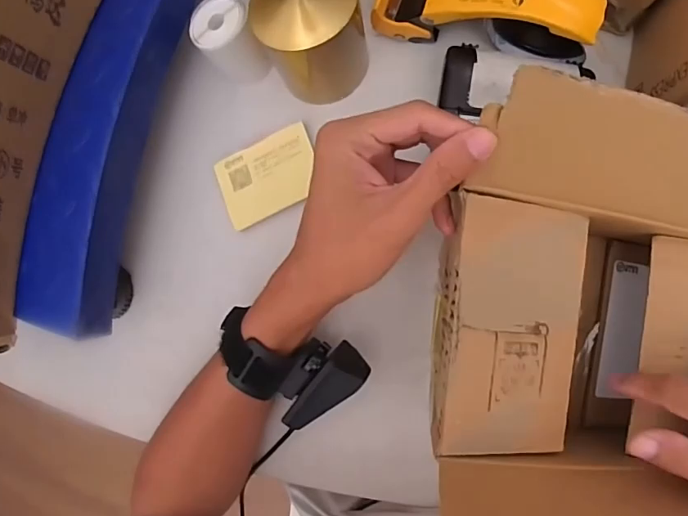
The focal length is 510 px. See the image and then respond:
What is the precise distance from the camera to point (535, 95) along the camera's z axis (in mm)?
216

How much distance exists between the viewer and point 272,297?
287 millimetres

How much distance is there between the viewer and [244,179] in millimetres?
373

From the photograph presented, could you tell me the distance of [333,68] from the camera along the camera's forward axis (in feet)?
1.135

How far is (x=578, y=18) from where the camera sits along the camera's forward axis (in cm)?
28.0

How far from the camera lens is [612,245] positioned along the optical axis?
1.085 ft

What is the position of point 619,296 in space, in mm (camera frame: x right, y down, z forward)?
(197, 27, 323)

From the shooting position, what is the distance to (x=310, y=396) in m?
0.317

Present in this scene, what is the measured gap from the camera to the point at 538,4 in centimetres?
28.1

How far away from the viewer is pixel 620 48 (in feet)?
1.139
